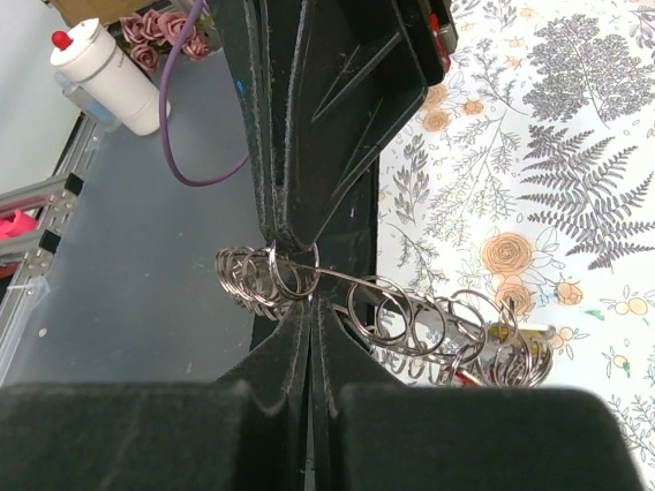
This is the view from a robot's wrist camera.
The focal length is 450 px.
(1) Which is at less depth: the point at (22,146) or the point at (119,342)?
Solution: point at (119,342)
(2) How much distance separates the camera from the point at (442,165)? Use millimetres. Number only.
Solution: 451
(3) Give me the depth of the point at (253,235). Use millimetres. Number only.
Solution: 513
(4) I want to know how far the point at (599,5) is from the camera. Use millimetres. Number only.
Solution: 468
